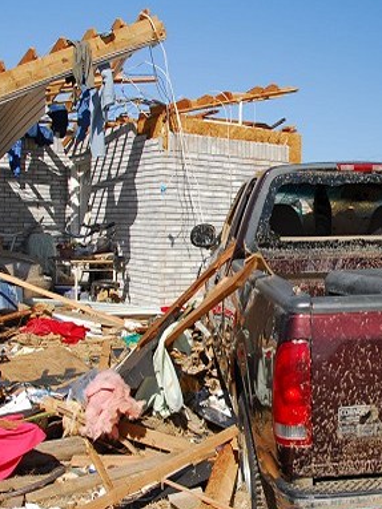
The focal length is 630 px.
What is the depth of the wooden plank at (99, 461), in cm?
424.8
